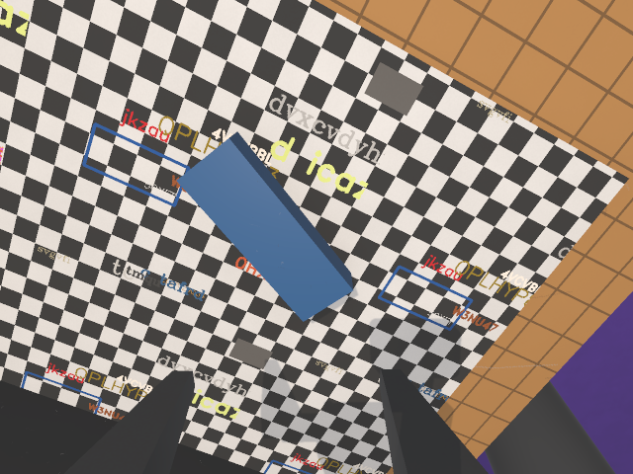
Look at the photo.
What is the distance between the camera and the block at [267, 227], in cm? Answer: 18.1 cm.
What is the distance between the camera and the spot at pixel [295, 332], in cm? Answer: 22.4 cm.
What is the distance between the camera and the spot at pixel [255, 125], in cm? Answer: 18.1 cm.
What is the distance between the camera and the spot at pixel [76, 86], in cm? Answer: 17.6 cm.
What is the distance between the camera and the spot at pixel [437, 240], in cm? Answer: 20.1 cm.
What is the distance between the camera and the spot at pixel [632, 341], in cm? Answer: 108.4 cm.
